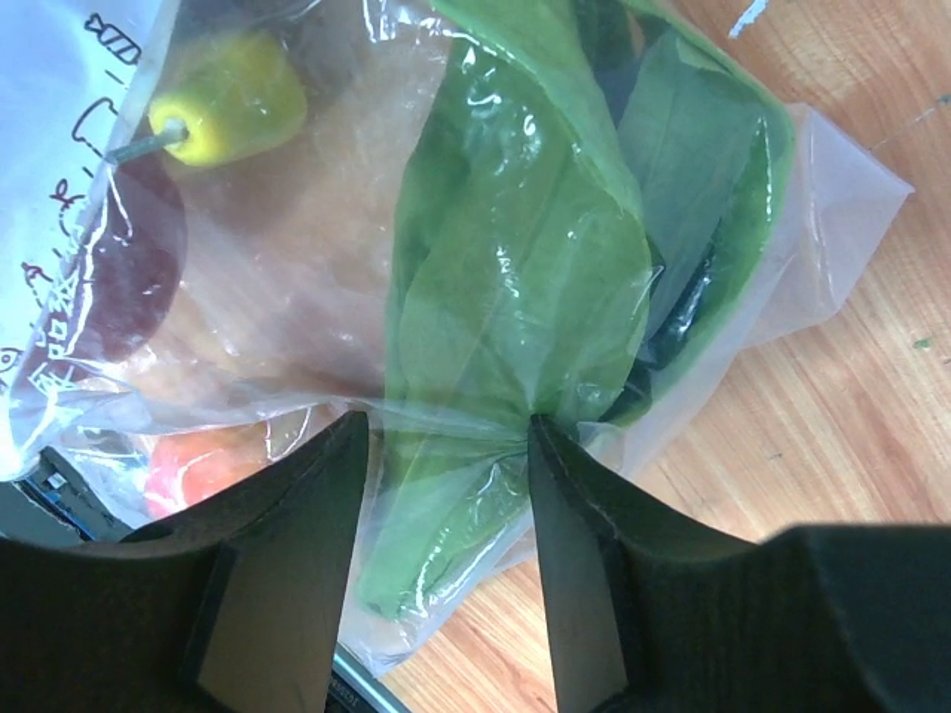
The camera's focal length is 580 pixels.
Question: Which direction, left or right, do you sweep the small yellow pepper at (x=238, y=104) to get it closer to the gripper, as the camera sees it?
Answer: Right

Question: If the image were rotated a full 360 degrees, which side would the small yellow pepper at (x=238, y=104) be on, left or right?
Answer: Left

